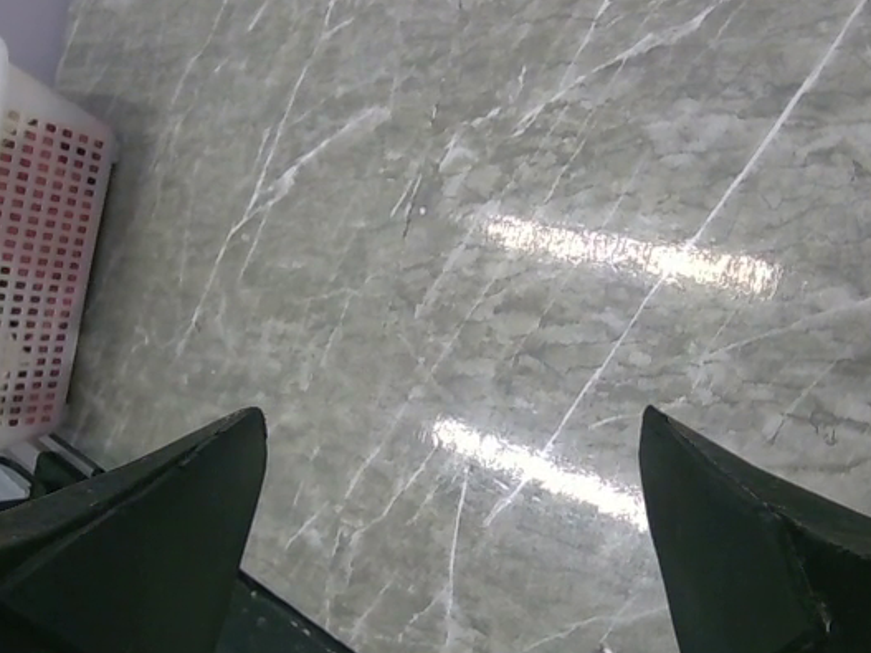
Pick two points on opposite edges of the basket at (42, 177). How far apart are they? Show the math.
Actual size ~ 29.2 cm
Edge pixels: (23, 73), (23, 440)
Apparent size = 440 - 73 = 367 px
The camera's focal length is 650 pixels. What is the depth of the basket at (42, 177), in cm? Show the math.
Distance = focal length * actual size / apparent size = 650 * 29.2 / 367 = 51.7 cm
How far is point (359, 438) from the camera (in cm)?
38.1
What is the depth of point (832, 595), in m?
0.068
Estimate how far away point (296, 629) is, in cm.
39.8
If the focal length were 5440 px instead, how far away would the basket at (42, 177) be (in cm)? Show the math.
Distance = focal length * actual size / apparent size = 5440 * 29.2 / 367 = 432.8 cm
